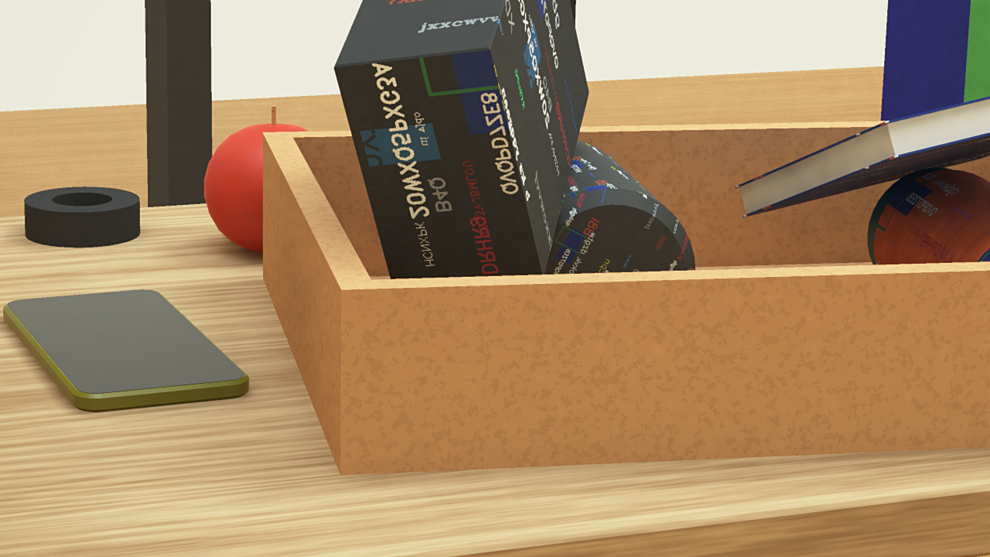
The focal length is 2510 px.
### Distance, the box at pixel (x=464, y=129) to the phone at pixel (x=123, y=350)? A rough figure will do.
201 mm

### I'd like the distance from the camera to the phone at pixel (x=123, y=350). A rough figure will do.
1109 mm

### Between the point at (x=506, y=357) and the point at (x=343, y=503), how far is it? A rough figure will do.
88 mm

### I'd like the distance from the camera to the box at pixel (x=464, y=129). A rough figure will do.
1015 mm

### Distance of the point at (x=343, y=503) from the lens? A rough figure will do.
950 mm

